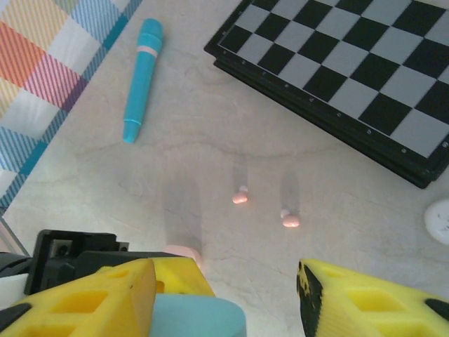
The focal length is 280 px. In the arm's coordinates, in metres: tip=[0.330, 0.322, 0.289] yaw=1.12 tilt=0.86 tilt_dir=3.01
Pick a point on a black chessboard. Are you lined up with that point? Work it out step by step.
Black chessboard: at (359, 67)
Spot straight below the gripper: (301, 268)
Gap right in the picture ≈ 0.096 m
Gap up in the picture ≈ 0.230 m
Picture right, in the arm's axes = (cos(yaw), sin(yaw)) = (cos(1.12), sin(1.12)) = (0.436, 0.900)
Picture up, in the arm's axes = (-sin(yaw), cos(yaw)) = (-0.900, 0.436)
Move = gap right · picture right + gap up · picture up = 0.096 · (0.436, 0.900) + 0.230 · (-0.900, 0.436) = (-0.165, 0.187) m
New position = tip + move = (0.330, 0.322) + (-0.165, 0.187) = (0.165, 0.509) m
Distance to move = √((-0.165)² + 0.187²) = 0.249 m
Lined up (within 0.02 m)? 0.249 ≥ 0.02, so no
